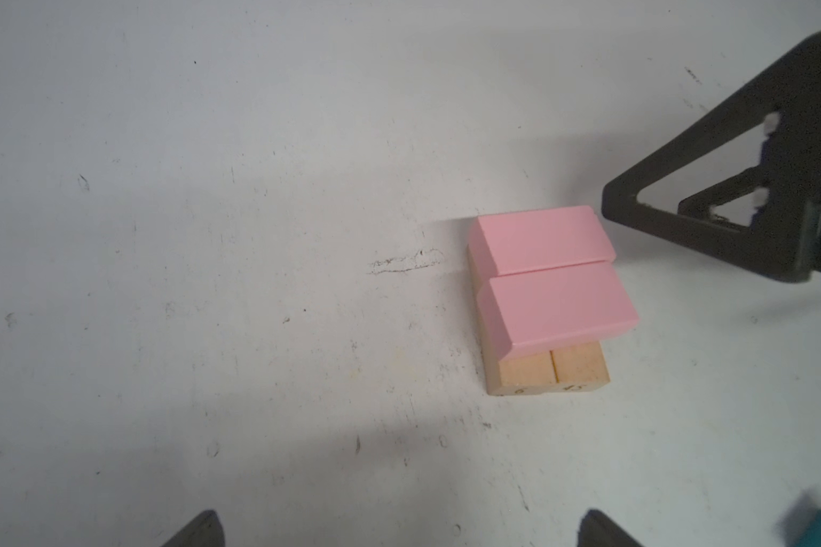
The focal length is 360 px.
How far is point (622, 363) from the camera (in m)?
0.174
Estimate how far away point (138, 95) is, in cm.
20.1
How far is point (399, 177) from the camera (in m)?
0.202
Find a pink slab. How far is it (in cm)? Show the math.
Pixel: (554, 309)
Endpoints: (483, 322), (626, 292)
Size in the image = √((626 - 483)² + (322 - 292)²) = 146 px
Actual size ≈ 6.4 cm
Depth = focal length · actual size / size in the image = 360 · 6.4 / 146 = 15.8 cm
